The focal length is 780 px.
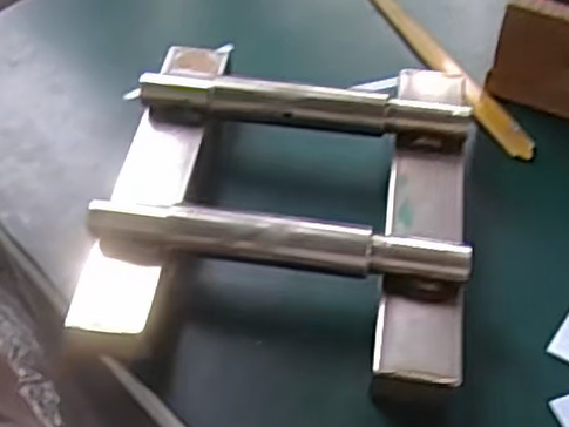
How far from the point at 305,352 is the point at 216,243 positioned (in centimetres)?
6.7

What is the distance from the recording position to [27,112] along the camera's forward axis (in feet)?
1.542

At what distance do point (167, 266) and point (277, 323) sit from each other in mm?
60

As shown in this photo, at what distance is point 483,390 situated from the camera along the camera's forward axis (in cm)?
35.7

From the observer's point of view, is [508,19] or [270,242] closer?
[270,242]

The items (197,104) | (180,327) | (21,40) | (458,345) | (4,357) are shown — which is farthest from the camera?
(4,357)

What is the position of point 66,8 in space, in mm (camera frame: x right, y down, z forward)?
(-151, -142, 543)

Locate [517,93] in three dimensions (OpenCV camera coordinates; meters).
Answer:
(0.139, -0.072, 0.465)

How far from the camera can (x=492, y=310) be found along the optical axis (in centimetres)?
38.4

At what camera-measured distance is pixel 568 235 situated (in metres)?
0.415

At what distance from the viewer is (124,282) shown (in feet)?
1.205

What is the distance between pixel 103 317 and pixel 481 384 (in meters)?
0.176

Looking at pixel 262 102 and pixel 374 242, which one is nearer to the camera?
pixel 374 242

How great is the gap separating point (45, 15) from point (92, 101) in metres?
0.094

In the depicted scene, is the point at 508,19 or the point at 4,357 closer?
the point at 508,19

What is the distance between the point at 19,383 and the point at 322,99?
1.421 ft

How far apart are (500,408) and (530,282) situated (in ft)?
0.242

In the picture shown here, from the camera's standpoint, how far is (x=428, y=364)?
34.0 centimetres

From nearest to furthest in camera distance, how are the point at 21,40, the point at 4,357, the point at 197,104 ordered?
the point at 197,104
the point at 21,40
the point at 4,357

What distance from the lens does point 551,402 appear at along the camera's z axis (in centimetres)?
35.6

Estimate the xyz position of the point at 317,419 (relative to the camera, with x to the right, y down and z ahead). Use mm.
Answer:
(15, 92, 348)

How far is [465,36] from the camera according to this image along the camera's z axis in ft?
1.821

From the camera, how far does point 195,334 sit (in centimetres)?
38.0
